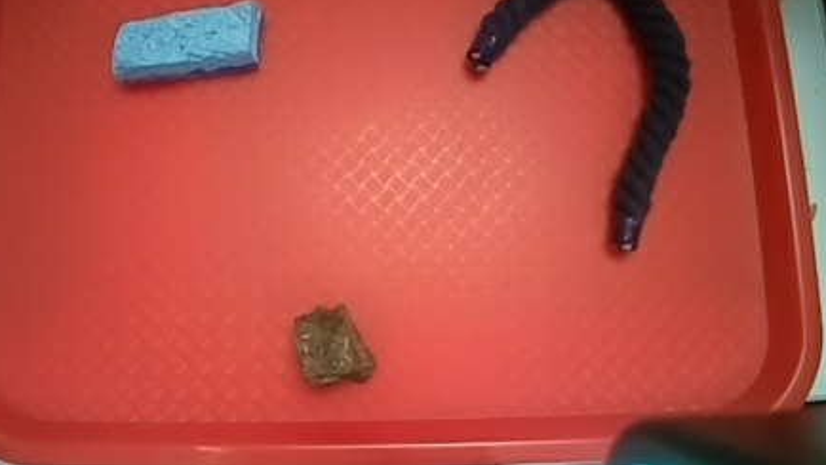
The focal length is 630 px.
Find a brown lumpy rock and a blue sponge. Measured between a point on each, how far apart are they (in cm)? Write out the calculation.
Brown lumpy rock: at (335, 345), depth ~ 28.2 cm
Blue sponge: at (187, 40), depth ~ 29.8 cm
Offset in the image plane ~ 16.0 cm
Depth offset = 29.8 - 28.2 = 1.6 cm
Distance = sqrt(offset in the image plane**2 + depth offset**2) = sqrt(16.0**2 + 1.6**2) = 16.1 cm
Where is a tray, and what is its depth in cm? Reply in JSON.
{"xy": [368, 441], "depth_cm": 27.5}
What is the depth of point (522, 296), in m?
0.30
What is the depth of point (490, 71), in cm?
30.8
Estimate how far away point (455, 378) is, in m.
0.29
